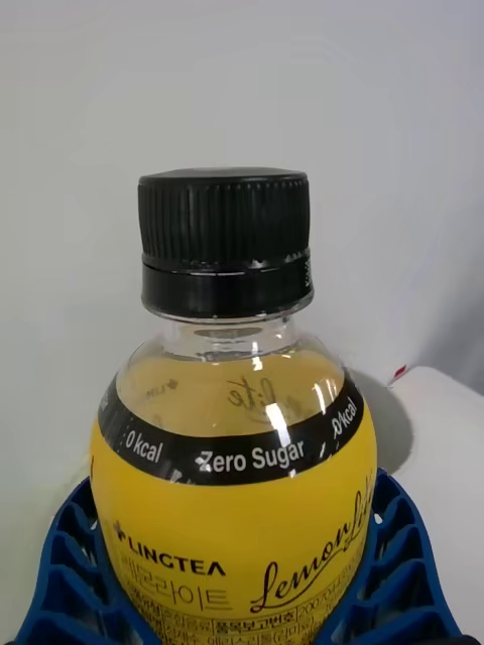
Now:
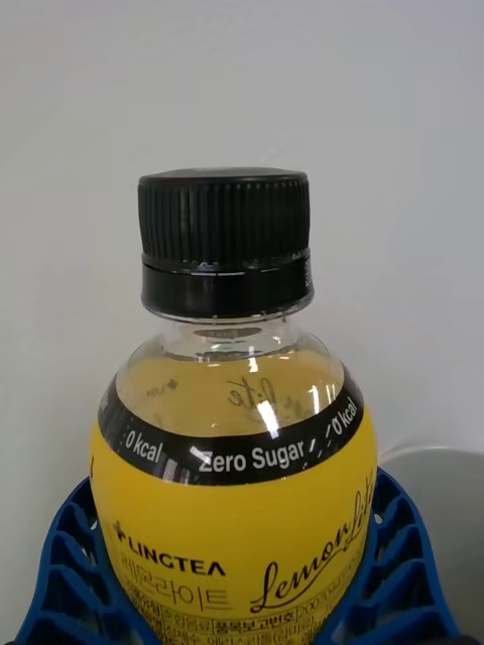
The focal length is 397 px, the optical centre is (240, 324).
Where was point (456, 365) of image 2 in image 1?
[329, 301]
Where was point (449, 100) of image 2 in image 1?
[323, 122]
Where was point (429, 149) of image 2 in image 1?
[308, 155]
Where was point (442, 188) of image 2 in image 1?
[317, 182]
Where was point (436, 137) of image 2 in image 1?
[313, 147]
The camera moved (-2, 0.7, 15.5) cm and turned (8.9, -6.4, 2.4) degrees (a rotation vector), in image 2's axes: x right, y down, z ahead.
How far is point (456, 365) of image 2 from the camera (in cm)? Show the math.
In image 1: (329, 301)
Lens distortion: small
Without the rotation = (329, 301) rotated by (-8.9, 6.4, -2.4) degrees = (378, 358)
Parallax in x = 378 - 456 = -78 px
Pixels from centre = 378 - 240 = 138 px
Depth = (focal length × move right - pixels from centre × move ahead) / parallax = (397 × (-2) - 138 × 15.5) / (-78) = (-794 - 2139) / (-78) = -2933 / (-78) = 37.6 cm
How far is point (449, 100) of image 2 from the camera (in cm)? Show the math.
In image 1: (323, 122)
Lens distortion: small
Without the rotation = (323, 122) rotated by (-8.9, 6.4, -2.4) degrees = (357, 186)
Parallax in x = 357 - 449 = -92 px
Pixels from centre = 357 - 240 = 117 px
Depth = (focal length × move right - pixels from centre × move ahead) / parallax = (397 × (-2) - 117 × 15.5) / (-92) = (-794 - 1813.5) / (-92) = -2607.5 / (-92) = 28.3 cm
